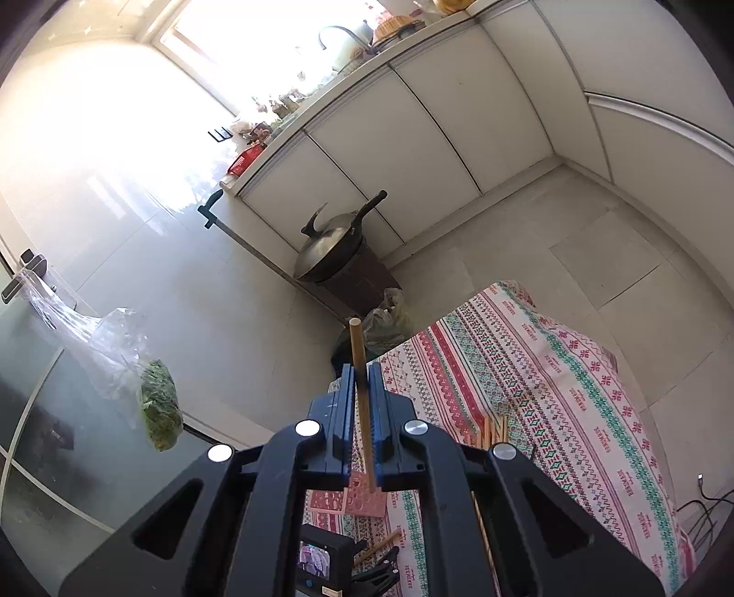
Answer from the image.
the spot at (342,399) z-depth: 97 mm
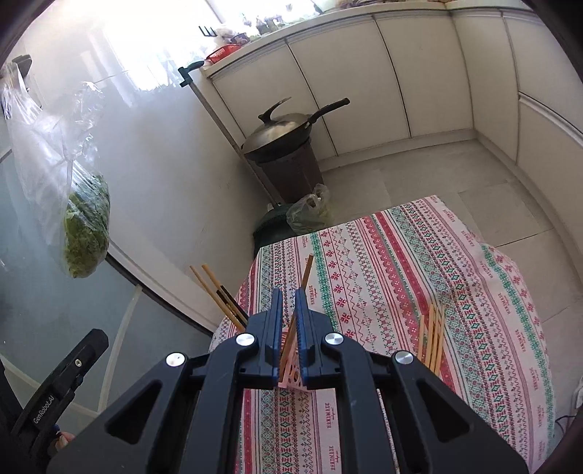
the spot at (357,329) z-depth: 321 mm
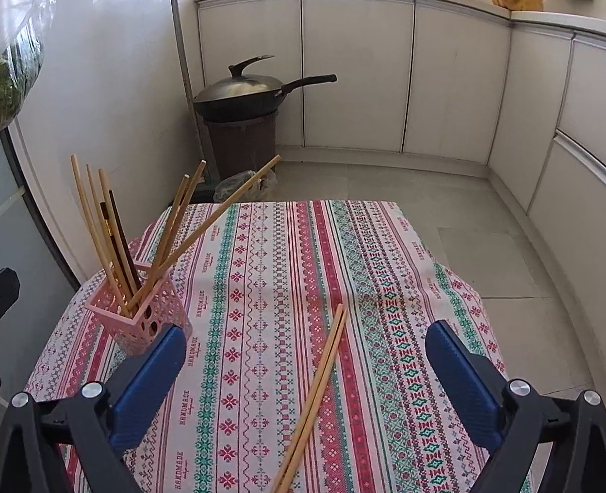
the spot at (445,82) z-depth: 912 mm
